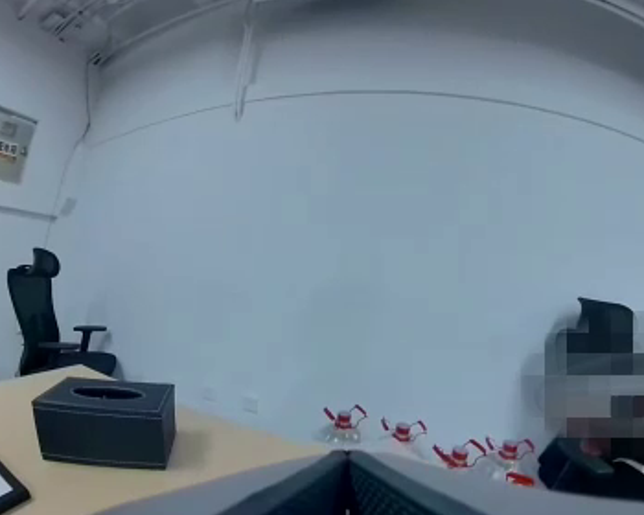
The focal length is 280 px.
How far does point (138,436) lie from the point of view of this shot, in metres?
0.30 metres
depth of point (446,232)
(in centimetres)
122 centimetres
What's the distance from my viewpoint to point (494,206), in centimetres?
118 centimetres
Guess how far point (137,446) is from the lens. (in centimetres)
30 centimetres
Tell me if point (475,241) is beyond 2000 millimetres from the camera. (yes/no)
no
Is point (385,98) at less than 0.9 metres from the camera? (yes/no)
no
